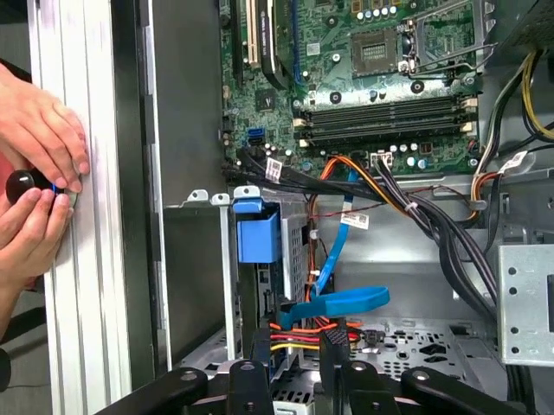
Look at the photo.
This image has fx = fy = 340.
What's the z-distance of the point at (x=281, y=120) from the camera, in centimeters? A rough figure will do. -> About 35 centimeters.
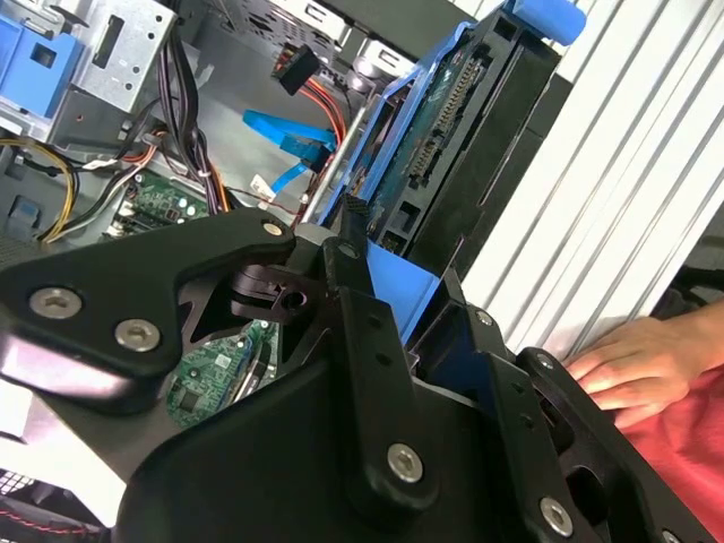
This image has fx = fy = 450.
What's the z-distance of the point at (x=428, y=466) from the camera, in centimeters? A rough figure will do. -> About 7 centimeters.
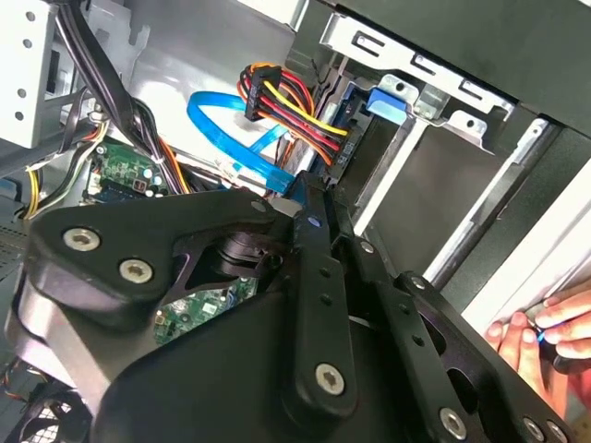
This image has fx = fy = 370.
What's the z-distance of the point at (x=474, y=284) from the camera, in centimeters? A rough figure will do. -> About 18 centimeters.
